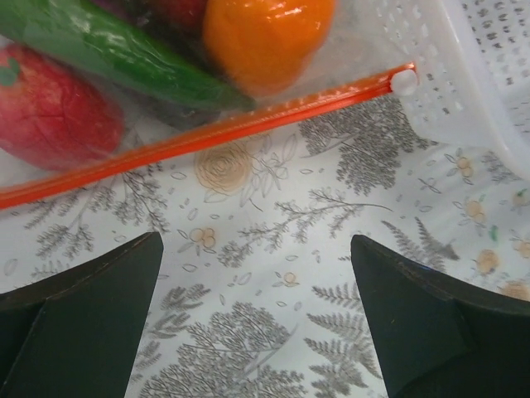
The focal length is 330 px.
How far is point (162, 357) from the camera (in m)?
0.218
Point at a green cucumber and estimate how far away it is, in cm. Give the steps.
Position in the image: (72, 31)
Endpoints: (115, 81), (137, 28)
Size in pixels = sqrt((137 - 115)^2 + (81 - 28)^2) = 57 px
True size: about 2.5 cm
Distance = focal length * true size / size in pixels = 330 * 2.5 / 57 = 14.5 cm
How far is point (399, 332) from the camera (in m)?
0.099
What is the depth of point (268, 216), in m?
0.229
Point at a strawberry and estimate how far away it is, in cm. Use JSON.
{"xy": [60, 124], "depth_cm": 15.4}
